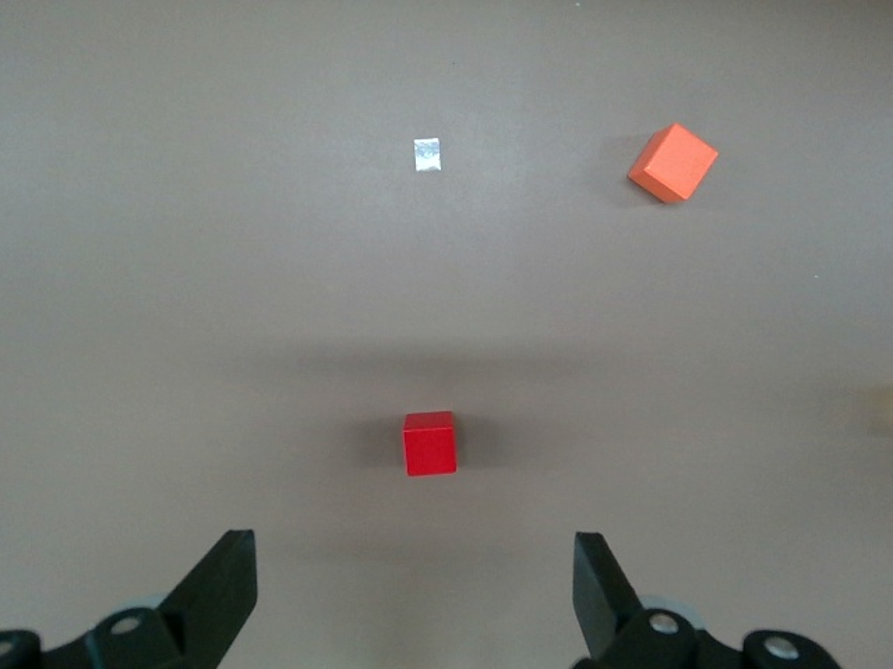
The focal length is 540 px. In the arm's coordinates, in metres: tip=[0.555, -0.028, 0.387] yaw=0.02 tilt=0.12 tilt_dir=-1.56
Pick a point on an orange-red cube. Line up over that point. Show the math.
Orange-red cube: at (674, 160)
Spot straight below the gripper: (440, 323)
Offset right in the picture ≈ 0.212 m
Offset up in the picture ≈ 0.151 m
Picture right, in the arm's axes = (cos(yaw), sin(yaw)) = (cos(0.02), sin(0.02)) = (1.000, 0.020)
Picture up, in the arm's axes = (-sin(yaw), cos(yaw)) = (-0.020, 1.000)
Move = offset right * picture right + offset up * picture up = 0.212 * (1.000, 0.020) + 0.151 * (-0.020, 1.000) = (0.209, 0.155) m
Goal = tip + move = (0.555, -0.028) + (0.209, 0.155) = (0.764, 0.127) m
Length of the move = sqrt(0.209^2 + 0.155^2) = 0.260 m
Lined up before the move (within 0.02 m)? 0.260 >= 0.02, so no
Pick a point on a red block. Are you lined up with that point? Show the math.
Red block: at (429, 432)
Spot straight below the gripper: (440, 323)
Offset right in the picture ≈ -0.012 m
Offset up in the picture ≈ -0.098 m
Picture right, in the arm's axes = (cos(yaw), sin(yaw)) = (cos(0.02), sin(0.02)) = (1.000, 0.020)
Picture up, in the arm's axes = (-sin(yaw), cos(yaw)) = (-0.020, 1.000)
Move = offset right * picture right + offset up * picture up = -0.012 * (1.000, 0.020) + (-0.098) * (-0.020, 1.000) = (-0.010, -0.098) m
Goal = tip + move = (0.555, -0.028) + (-0.010, -0.098) = (0.545, -0.126) m
Length of the move = sqrt((-0.010)^2 + (-0.098)^2) = 0.099 m
Lined up (within 0.02 m)? 0.099 >= 0.02, so no
